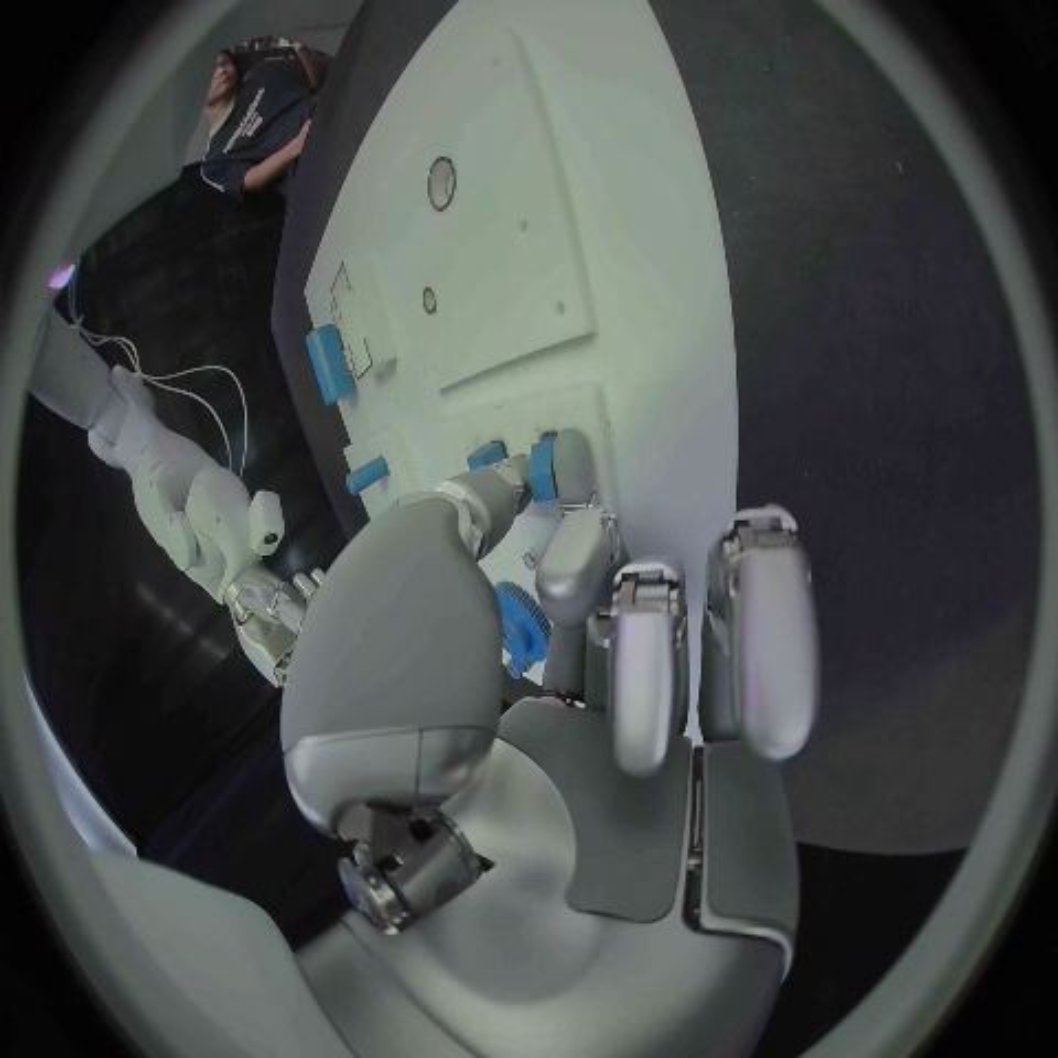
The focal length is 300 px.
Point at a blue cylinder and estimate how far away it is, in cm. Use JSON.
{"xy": [373, 472], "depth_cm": 23.7}
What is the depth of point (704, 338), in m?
0.09
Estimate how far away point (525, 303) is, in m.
0.11
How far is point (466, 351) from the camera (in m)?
0.14
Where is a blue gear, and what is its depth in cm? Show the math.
Position in the image: (527, 629)
Edge pixels: (520, 589), (530, 665)
Apparent span = √((530 - 520)² + (665 - 589)²) = 77 px
Actual span ≈ 5.5 cm
Distance from the camera = focal length × actual span / apparent span = 300 × 5.5 / 77 = 21.4 cm
